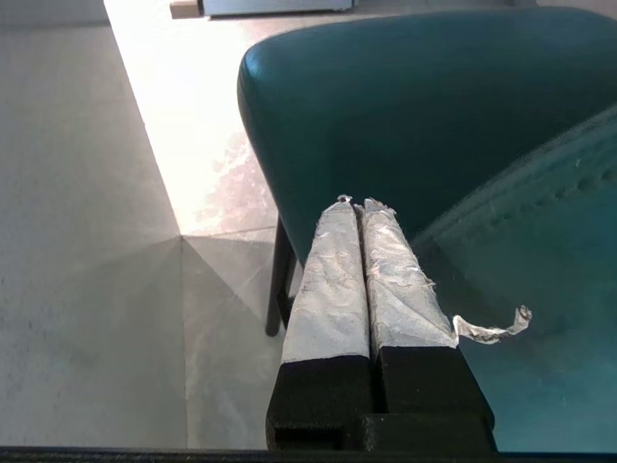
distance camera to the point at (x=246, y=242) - 1006 millimeters
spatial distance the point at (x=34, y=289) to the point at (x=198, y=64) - 1337 millimeters
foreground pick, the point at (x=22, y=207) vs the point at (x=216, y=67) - the point at (x=22, y=207)
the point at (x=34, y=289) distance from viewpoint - 343 millimeters
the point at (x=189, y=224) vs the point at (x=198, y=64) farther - the point at (x=198, y=64)
